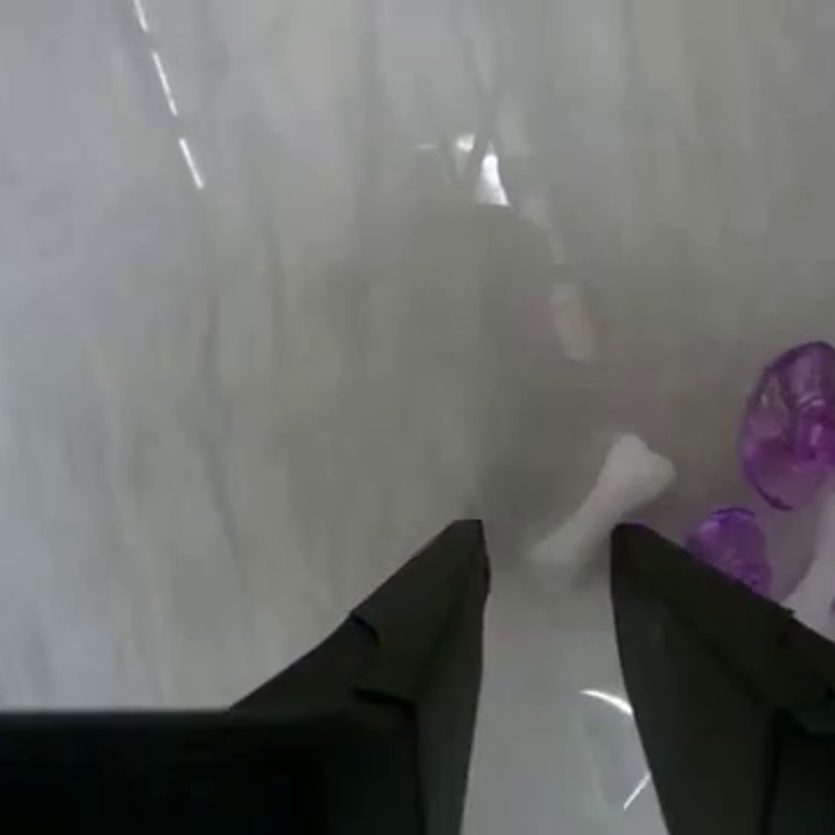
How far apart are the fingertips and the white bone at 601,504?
11 mm from the fingertips.
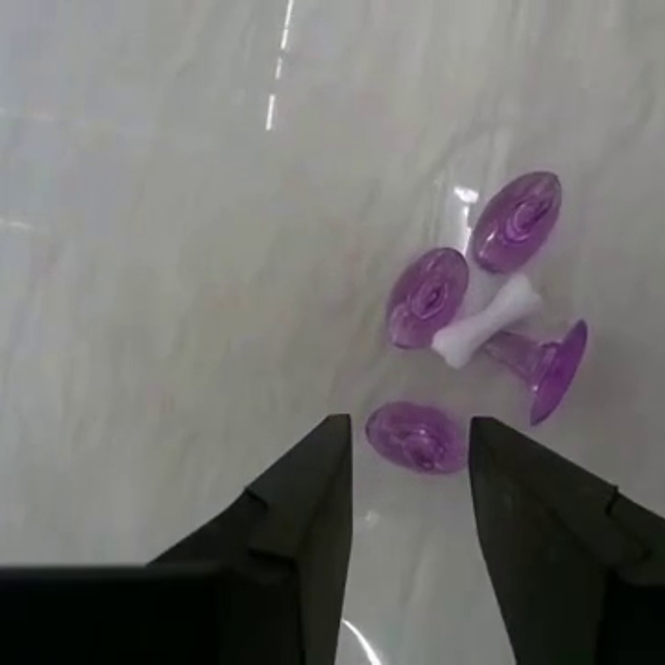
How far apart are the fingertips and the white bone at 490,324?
35 mm from the fingertips.
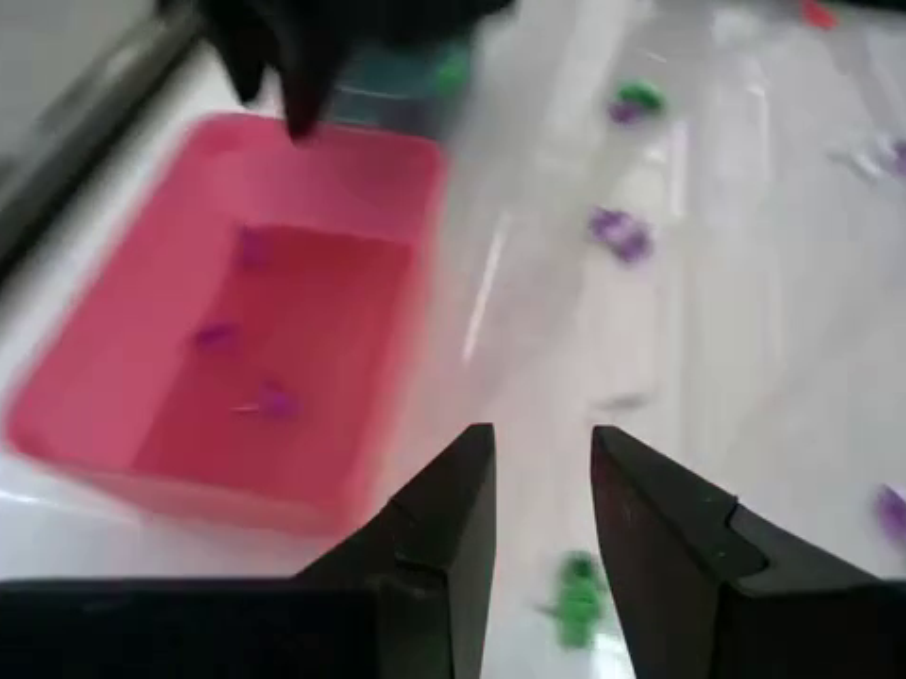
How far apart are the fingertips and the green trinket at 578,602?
156 mm from the fingertips.
